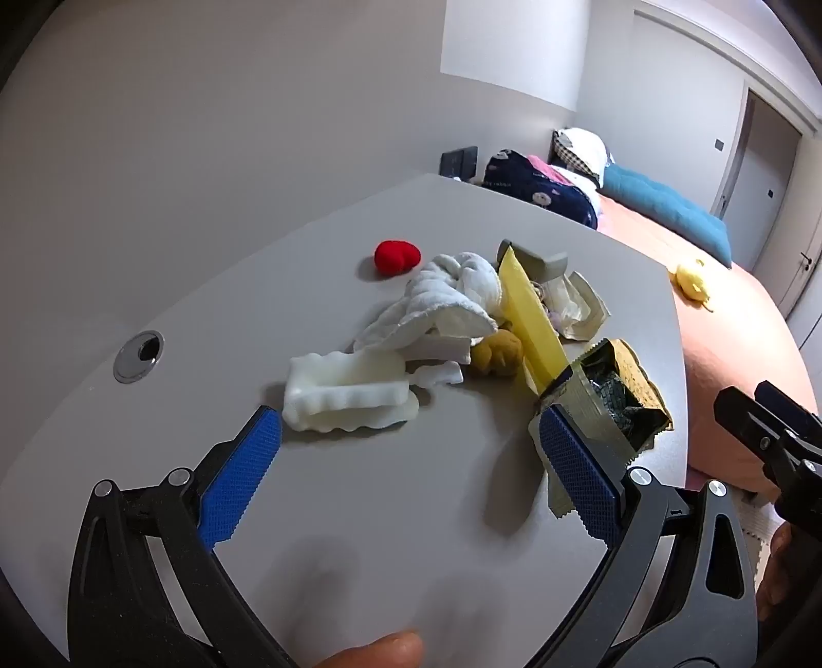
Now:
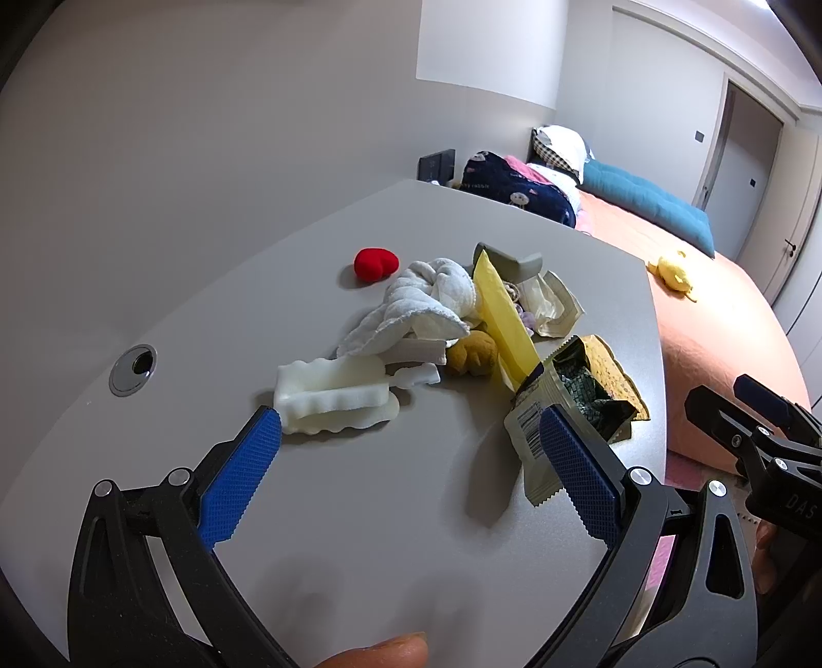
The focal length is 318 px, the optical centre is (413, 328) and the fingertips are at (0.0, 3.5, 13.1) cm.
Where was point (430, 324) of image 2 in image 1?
[455, 320]
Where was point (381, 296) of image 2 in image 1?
[403, 290]
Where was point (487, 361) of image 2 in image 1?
[512, 361]
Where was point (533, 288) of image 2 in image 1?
[558, 288]
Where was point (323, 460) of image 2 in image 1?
[335, 459]
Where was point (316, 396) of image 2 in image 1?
[330, 392]
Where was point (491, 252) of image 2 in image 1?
[517, 249]
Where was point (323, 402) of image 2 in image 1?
[337, 399]
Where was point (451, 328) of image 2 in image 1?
[478, 325]
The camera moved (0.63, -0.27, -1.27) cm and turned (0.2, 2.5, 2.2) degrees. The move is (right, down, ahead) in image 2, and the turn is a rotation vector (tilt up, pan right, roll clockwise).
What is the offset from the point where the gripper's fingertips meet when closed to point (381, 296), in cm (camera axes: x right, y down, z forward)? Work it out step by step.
Match in image 1: (403, 290)
Lens distortion: small
With the camera's turn undone = (403, 290) rotated by (-0.2, -2.5, -2.2) degrees = (388, 292)
Parallax in x = 388 − 381 = 7 px, too small to triangulate
Depth ≈ 31.6 cm
Right of the camera = (x − centre x) × depth ÷ focal length = (381 − 413) × 31.6 ÷ 318 = -3.2 cm
Down from the camera = (y − centre y) × depth ÷ focal length = (296 − 328) × 31.6 ÷ 318 = -3.2 cm
From the fingertips = (right, down, depth) − fingertips = (-3.2, -3.2, 31.6) − (0.0, 3.5, 13.1) = (-3.2, -6.7, 18.5) cm
Between the fingers? no
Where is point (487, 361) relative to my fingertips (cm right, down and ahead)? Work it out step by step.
Match in image 1: (512, 361)
Lens distortion: too large to triangulate
Depth ≈ 22.9 cm
Right of the camera = (x − centre x) × depth ÷ focal length = (487 − 413) × 22.9 ÷ 318 = 5.3 cm
Down from the camera = (y − centre y) × depth ÷ focal length = (361 − 328) × 22.9 ÷ 318 = 2.4 cm
From the fingertips = (right, down, depth) − fingertips = (5.3, 2.4, 22.9) − (0.0, 3.5, 13.1) = (5.3, -1.1, 9.8) cm
Between the fingers? no
